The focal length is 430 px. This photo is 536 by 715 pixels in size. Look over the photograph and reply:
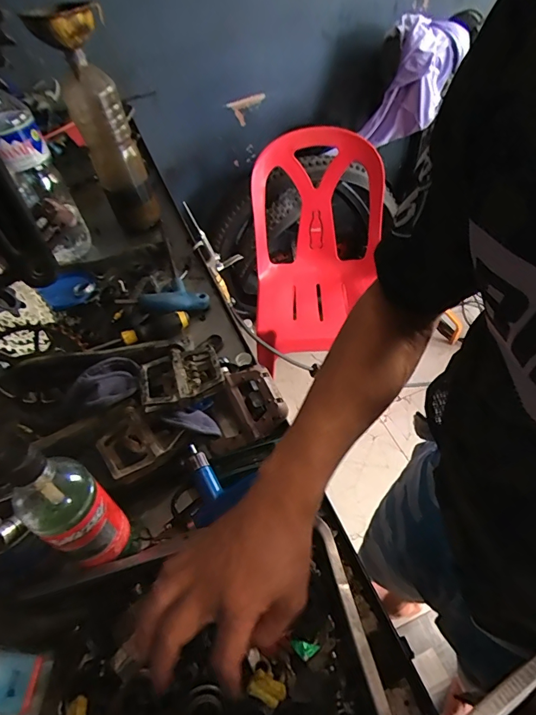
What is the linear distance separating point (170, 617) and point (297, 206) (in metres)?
1.403

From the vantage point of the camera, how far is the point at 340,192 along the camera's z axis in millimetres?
1701

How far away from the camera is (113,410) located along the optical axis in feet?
1.706

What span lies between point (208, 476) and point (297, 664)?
19.5cm

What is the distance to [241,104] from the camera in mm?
1404

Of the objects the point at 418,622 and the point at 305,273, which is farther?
the point at 305,273

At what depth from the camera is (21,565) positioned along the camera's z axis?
0.427 metres

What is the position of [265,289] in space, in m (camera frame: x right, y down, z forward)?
(-0.008, -0.215, 1.354)

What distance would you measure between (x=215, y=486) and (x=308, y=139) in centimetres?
113.3

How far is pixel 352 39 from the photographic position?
139.5 cm

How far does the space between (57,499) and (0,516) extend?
0.317ft

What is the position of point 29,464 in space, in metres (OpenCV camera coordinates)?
(-0.186, 0.083, 0.334)

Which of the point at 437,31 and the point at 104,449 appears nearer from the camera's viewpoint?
the point at 104,449

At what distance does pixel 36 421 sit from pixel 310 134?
43.04 inches

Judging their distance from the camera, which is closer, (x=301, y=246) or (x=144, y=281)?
(x=144, y=281)

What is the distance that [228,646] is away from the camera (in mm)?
306

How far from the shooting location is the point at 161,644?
31.4 cm

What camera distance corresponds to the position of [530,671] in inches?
11.92

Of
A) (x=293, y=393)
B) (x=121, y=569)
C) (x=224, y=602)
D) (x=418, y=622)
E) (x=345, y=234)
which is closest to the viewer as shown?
(x=224, y=602)

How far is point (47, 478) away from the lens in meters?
0.355

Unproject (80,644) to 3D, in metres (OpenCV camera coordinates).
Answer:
(-0.175, 0.268, 0.401)

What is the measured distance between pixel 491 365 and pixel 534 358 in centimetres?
8.1

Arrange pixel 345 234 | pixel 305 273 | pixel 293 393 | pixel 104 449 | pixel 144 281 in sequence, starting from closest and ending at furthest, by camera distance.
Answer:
pixel 104 449 < pixel 144 281 < pixel 305 273 < pixel 293 393 < pixel 345 234
